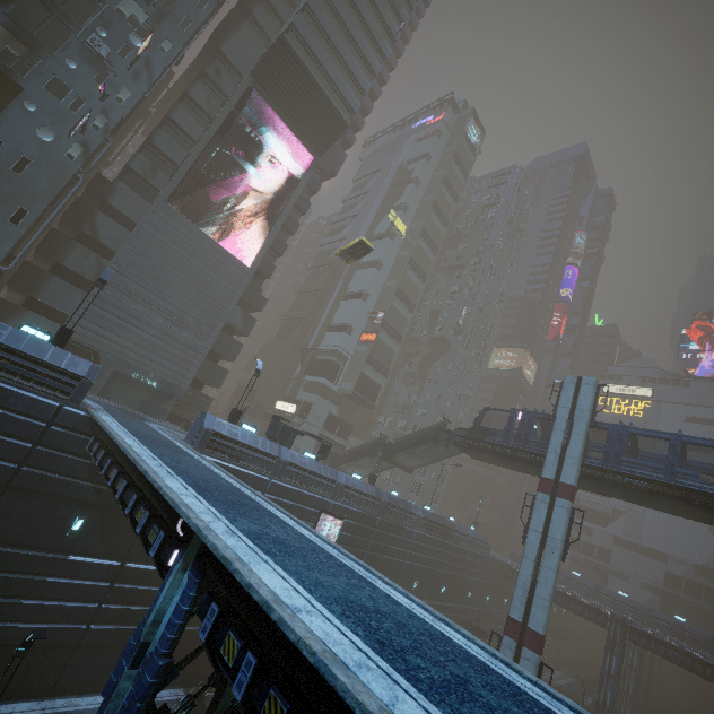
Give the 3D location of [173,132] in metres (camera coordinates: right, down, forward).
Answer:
(-16.07, -19.66, 31.78)

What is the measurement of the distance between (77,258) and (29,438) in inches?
697

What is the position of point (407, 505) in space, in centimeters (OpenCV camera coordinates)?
(487, 1428, 3470)

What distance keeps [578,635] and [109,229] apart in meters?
92.5

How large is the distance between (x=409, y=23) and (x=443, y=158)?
19991mm

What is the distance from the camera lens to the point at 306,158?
1625 inches

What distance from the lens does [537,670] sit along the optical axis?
20.8 meters

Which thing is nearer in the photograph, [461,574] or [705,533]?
[461,574]

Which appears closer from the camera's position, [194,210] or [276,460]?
[276,460]

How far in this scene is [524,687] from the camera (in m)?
5.84

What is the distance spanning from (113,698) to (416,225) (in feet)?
205

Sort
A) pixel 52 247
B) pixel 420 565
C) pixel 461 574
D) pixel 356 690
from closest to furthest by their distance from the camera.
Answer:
pixel 356 690, pixel 52 247, pixel 420 565, pixel 461 574

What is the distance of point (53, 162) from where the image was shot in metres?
25.0

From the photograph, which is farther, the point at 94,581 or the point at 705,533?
the point at 705,533

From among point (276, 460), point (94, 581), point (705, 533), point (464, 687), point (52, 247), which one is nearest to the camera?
point (464, 687)

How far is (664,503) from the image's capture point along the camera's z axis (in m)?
22.9

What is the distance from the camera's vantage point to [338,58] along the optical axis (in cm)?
3569

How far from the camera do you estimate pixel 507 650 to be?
2193 centimetres

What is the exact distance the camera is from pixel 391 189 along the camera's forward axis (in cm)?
6622

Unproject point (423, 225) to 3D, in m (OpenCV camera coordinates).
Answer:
(10.96, -21.69, 59.65)

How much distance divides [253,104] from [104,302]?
128 ft

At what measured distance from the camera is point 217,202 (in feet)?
164

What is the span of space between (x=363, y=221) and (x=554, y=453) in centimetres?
5364
